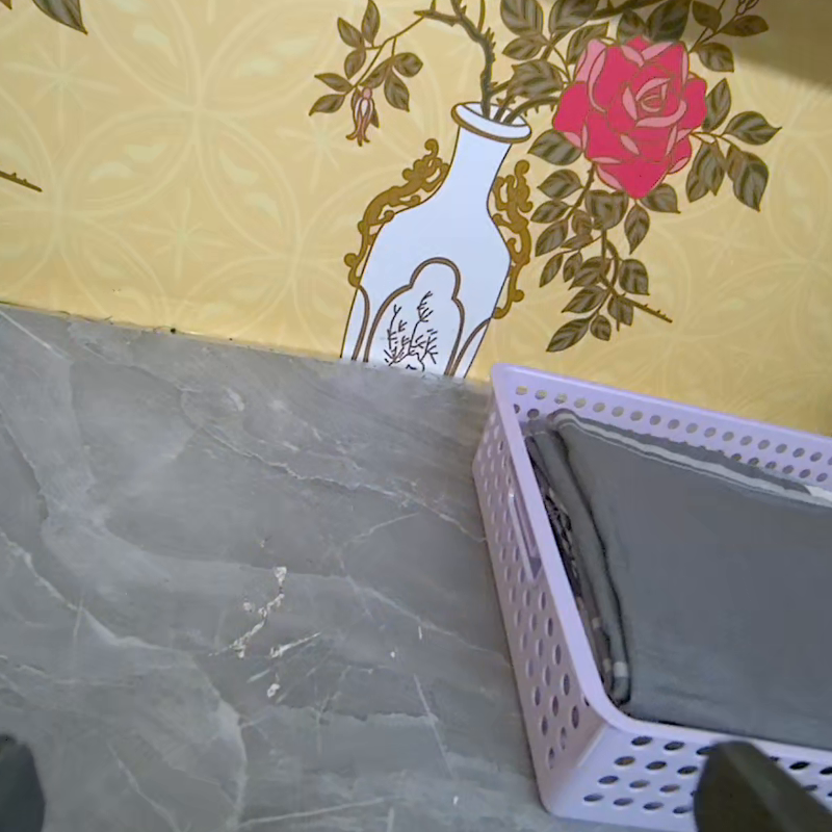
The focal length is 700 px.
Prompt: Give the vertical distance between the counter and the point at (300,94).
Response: 18.1 cm.

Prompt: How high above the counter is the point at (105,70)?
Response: 16.7 cm.

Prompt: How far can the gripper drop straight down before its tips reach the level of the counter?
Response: 21.0 cm.

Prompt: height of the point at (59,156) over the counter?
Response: 10.4 cm.

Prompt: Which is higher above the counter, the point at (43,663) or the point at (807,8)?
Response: The point at (807,8).

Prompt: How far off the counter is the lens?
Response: 30.1 cm.

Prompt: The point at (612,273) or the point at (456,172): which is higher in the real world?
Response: The point at (456,172).

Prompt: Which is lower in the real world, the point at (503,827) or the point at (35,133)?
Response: The point at (503,827).

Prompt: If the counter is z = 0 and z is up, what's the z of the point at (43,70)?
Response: 15.8 cm.

